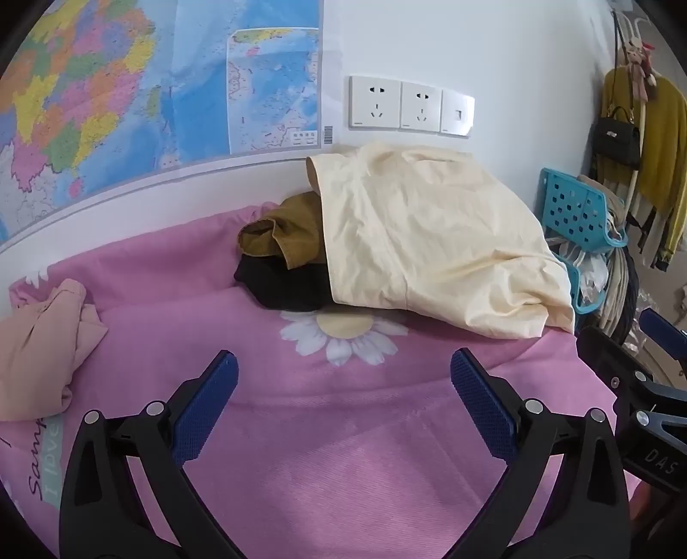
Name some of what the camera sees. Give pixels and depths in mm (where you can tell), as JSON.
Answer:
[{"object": "black garment", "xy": [283, 288], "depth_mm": 281}, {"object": "mustard garment", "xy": [283, 234], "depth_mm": 288}, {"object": "pink bedsheet", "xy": [343, 451], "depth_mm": 172}, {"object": "cream garment", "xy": [434, 240], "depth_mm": 279}, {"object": "peach garment", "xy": [41, 344]}, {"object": "map", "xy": [128, 94]}]

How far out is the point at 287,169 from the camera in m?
0.357

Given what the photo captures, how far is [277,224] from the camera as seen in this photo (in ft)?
0.980

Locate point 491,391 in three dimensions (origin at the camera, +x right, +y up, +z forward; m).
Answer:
(0.049, -0.038, 0.074)

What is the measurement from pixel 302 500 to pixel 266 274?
0.227 metres

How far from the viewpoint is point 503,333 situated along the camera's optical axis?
0.751ft

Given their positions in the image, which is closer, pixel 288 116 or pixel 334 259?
pixel 334 259

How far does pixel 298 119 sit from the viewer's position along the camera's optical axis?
1.055 feet

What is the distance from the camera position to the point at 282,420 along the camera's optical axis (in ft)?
0.629

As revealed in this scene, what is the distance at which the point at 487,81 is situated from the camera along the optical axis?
0.366 meters

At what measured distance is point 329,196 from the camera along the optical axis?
270 mm

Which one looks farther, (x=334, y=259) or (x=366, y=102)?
(x=366, y=102)

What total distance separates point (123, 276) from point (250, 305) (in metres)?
0.233

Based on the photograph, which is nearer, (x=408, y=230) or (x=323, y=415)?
(x=323, y=415)

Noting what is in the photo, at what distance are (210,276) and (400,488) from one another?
1.157ft

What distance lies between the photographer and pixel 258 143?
0.321 metres

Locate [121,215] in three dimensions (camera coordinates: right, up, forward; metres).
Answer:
(-0.337, 0.095, 0.286)

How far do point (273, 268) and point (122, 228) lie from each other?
27.0 cm
